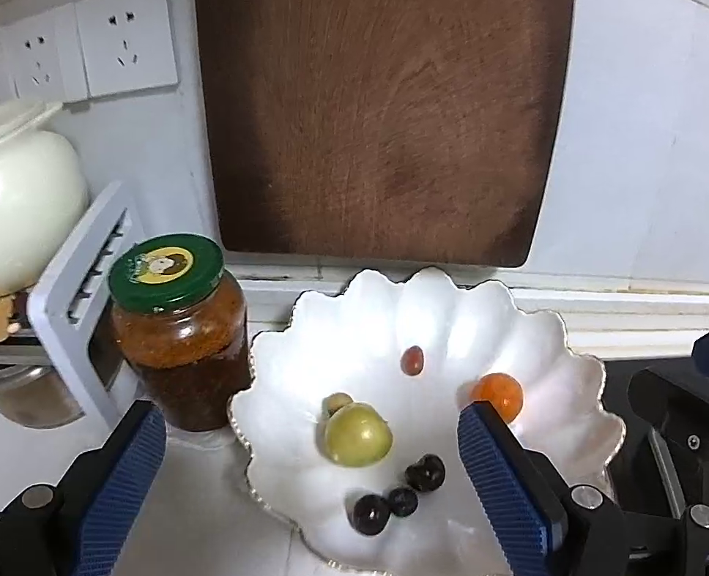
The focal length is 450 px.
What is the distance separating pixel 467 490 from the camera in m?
0.303

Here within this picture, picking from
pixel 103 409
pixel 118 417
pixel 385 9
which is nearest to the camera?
pixel 385 9

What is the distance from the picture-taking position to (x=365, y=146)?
319mm

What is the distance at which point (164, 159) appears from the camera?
35.6 cm

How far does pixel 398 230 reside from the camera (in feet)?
1.182

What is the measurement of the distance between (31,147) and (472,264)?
0.384 metres

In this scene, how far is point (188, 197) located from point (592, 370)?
37.6 cm

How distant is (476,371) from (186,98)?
0.341 meters

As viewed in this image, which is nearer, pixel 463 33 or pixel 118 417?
pixel 463 33

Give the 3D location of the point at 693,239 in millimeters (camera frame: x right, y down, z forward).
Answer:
(374, -51, 388)

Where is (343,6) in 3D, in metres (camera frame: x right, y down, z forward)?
(-0.003, -0.186, 0.256)

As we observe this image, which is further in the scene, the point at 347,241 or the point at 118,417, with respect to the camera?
the point at 347,241

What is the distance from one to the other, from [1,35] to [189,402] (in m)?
0.369

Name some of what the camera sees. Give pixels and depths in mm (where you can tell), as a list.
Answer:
- green-lidded jar (177, 331): 274 mm
- white scalloped plate (572, 375): 338 mm
- green fruit (356, 434): 297 mm
- dark wooden cutting board (381, 45): 273 mm
- small tan fruit (338, 402)
- orange fruit (499, 392)

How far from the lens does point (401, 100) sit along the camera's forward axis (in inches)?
11.68

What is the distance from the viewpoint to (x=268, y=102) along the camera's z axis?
0.299m

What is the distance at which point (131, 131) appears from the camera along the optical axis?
0.338 metres

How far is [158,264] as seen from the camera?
284 mm
